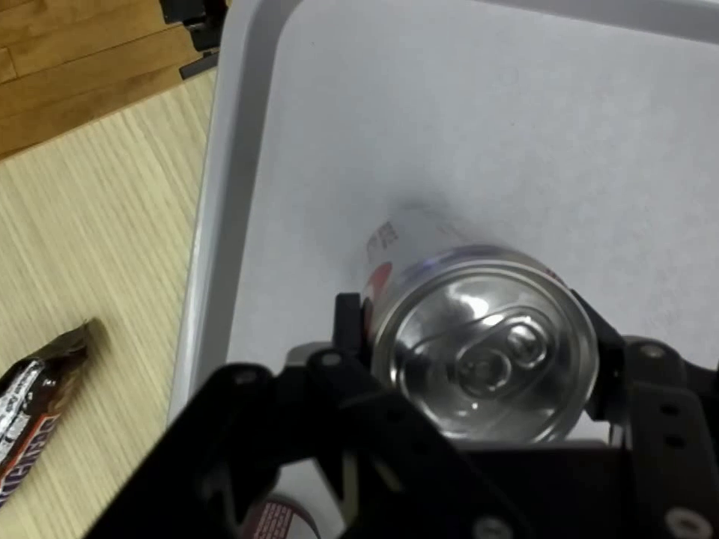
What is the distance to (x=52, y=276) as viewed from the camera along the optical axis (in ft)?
0.891

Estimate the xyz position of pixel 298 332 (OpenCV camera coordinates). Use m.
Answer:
(-0.030, 0.031, 0.265)

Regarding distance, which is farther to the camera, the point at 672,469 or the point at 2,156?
the point at 2,156

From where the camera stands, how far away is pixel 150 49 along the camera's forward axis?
0.958 meters

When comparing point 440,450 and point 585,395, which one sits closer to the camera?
point 440,450

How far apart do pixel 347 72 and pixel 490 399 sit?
0.162 metres

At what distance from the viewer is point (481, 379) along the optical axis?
0.468 ft

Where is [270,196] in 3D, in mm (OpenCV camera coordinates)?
(-42, -34, 255)

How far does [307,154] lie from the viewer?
0.250 m

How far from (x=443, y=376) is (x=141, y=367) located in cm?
19.0

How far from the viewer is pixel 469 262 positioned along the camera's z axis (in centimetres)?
13.9

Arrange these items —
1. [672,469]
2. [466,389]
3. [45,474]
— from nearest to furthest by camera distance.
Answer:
1. [672,469]
2. [466,389]
3. [45,474]

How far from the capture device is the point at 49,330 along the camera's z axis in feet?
0.908

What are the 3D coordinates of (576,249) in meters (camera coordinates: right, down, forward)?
(0.098, -0.009, 0.249)

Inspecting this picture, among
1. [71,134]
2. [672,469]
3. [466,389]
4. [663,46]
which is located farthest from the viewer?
[71,134]

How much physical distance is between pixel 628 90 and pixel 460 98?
71 millimetres

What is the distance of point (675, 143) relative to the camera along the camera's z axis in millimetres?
238

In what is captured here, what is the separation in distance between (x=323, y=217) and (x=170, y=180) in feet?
0.248

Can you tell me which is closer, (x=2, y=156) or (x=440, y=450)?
(x=440, y=450)

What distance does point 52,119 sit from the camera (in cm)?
99.5

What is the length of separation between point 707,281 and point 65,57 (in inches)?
42.11

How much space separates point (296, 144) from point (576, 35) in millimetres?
130

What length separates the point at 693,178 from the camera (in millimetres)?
240
